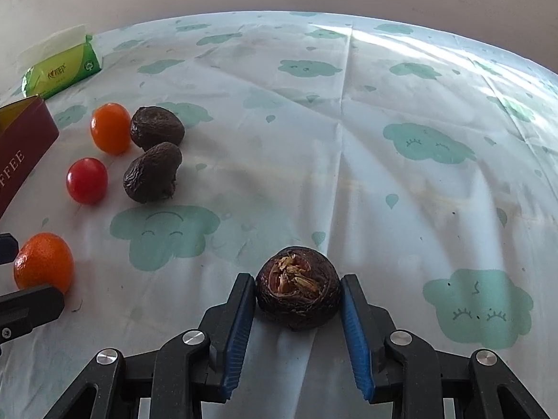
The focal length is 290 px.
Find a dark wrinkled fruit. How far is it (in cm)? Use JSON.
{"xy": [298, 284], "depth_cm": 10.8}
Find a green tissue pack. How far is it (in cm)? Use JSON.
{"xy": [67, 70], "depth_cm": 29.6}
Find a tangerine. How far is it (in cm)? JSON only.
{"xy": [109, 122], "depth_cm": 17.5}
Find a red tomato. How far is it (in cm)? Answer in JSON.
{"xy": [86, 176], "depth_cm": 15.0}
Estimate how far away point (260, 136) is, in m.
0.201
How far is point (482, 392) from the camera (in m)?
0.050
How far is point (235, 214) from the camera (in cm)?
15.8
